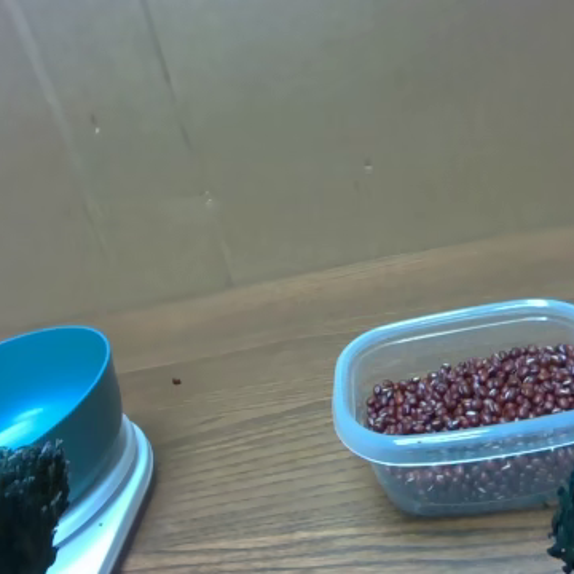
- shift to point the gripper at the scale at column 98, row 518: 136 mm left, 189 mm down.
- the bowl at column 480, row 469 distance (gripper tips): 187 mm.
- jaw tips to the scale at column 98, row 518 forward along the approach axis: 153 mm.
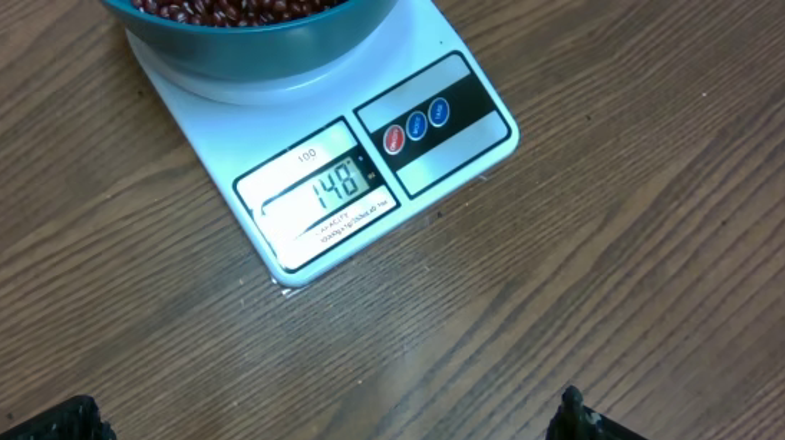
- shift to point the gripper at the scale at column 336, row 145: 2 mm right, 20 mm up.
- jaw tips to the scale at column 336, row 145 forward along the approach axis: 169 mm.
